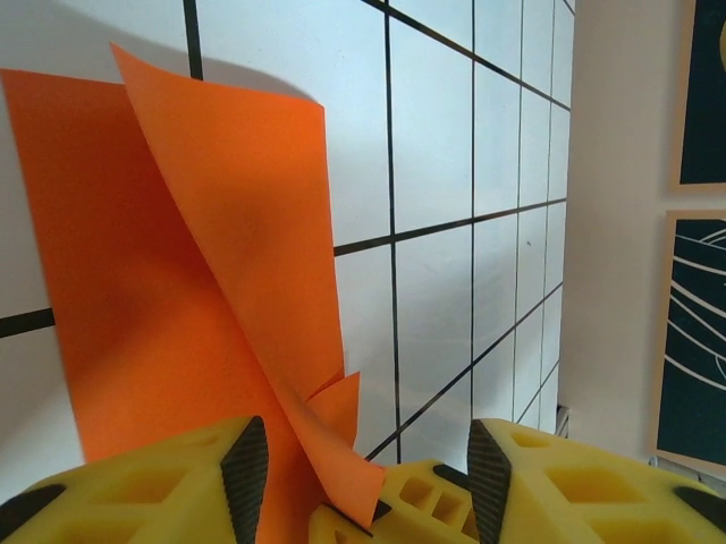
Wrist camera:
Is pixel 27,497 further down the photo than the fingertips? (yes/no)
Yes.

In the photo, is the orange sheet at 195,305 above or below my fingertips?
Above.

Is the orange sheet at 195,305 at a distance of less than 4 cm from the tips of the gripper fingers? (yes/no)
No.

